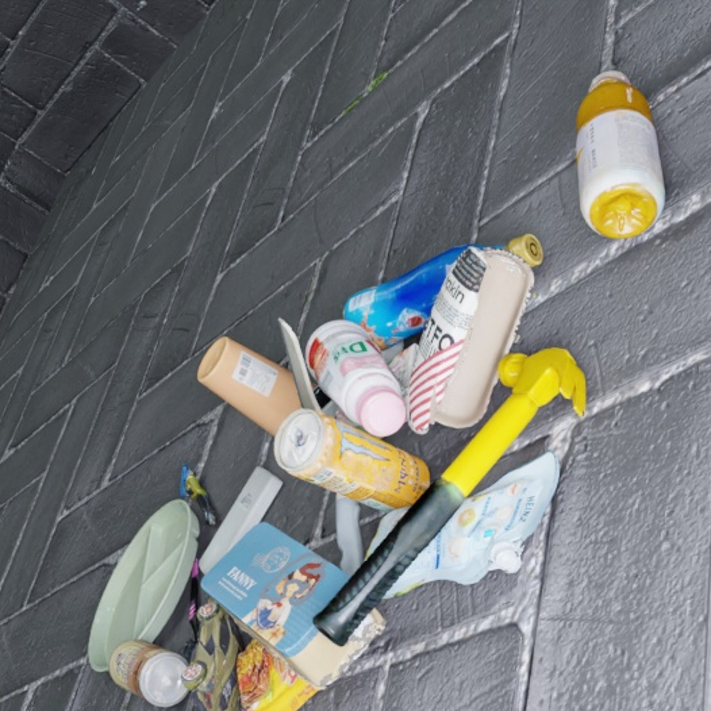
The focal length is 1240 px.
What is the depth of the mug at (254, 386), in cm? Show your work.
Endpoints: (212, 343), (301, 409)
Real size ≈ 12.5 cm
Size in pixels = √((301 − 212)² + (409 − 343)²) = 111 px
Distance from the camera = focal length × real size ÷ size in pixels = 1240 × 12.5 ÷ 111 = 139.6 cm
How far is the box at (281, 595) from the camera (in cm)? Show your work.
Endpoints: (232, 547), (355, 660)
Real size ≈ 14.4 cm
Size in pixels = √((355 − 232)² + (660 − 547)²) = 167 px
Distance from the camera = focal length × real size ÷ size in pixels = 1240 × 14.4 ÷ 167 = 106.9 cm
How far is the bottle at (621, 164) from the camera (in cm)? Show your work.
Endpoints: (611, 70), (625, 238)
Real size ≈ 14.5 cm
Size in pixels = √((625 − 611)² + (238 − 70)²) = 169 px
Distance from the camera = focal length × real size ÷ size in pixels = 1240 × 14.5 ÷ 169 = 106.4 cm
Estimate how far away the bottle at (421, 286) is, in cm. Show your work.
Endpoints: (360, 325), (540, 242)
Real size ≈ 19.1 cm
Size in pixels = √((540 − 360)² + (325 − 242)²) = 198 px
Distance from the camera = focal length × real size ÷ size in pixels = 1240 × 19.1 ÷ 198 = 119.6 cm
